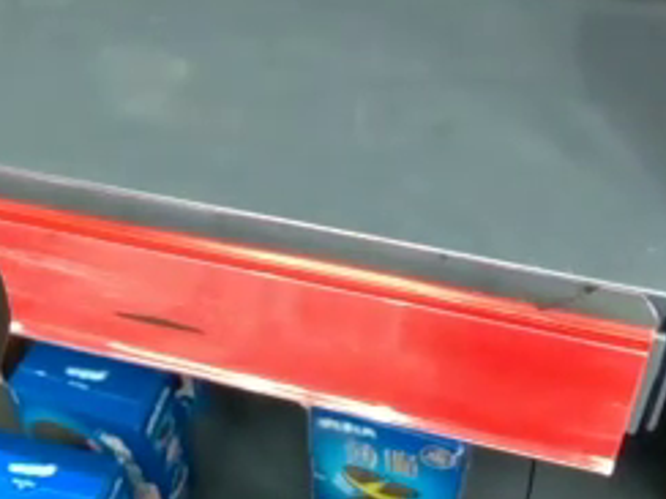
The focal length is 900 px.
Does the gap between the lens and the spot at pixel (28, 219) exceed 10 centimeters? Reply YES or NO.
YES
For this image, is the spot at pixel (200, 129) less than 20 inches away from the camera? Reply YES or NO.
YES
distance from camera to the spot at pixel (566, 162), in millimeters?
The camera is 255 millimeters from the spot at pixel (566, 162).
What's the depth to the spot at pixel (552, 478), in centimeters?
It's 64.0 centimeters away.
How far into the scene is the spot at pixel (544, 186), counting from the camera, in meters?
About 0.248 meters from the camera.
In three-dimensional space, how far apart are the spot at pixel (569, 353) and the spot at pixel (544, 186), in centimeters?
The distance is about 4.9 centimeters.
